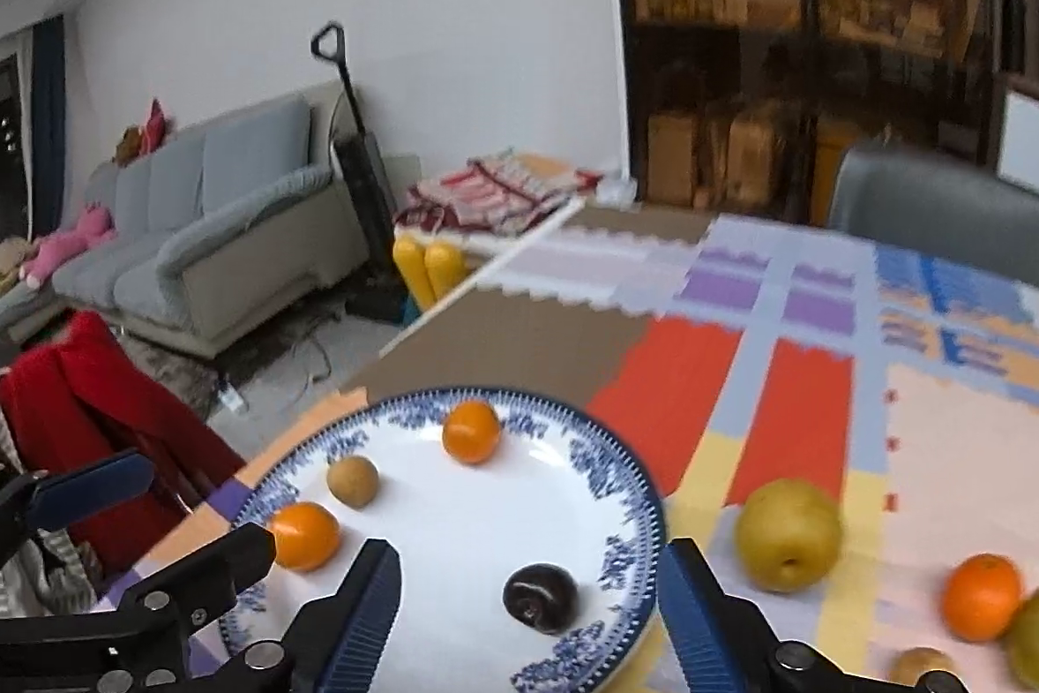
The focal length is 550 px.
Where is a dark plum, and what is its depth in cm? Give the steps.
Location: (539, 597)
Opposite edges: (503, 599), (578, 599)
Apparent size = 578 - 503 = 75 px
Real size ≈ 3.0 cm
Depth = focal length × real size / apparent size = 550 × 3.0 / 75 = 22.0 cm
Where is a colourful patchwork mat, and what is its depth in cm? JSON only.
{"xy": [961, 430], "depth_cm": 27.3}
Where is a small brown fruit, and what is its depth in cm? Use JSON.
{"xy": [921, 666], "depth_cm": 15.2}
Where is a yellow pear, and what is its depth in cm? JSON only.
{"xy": [789, 536], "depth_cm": 19.3}
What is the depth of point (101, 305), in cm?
194.1
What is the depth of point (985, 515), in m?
0.220
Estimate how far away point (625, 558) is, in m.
0.228
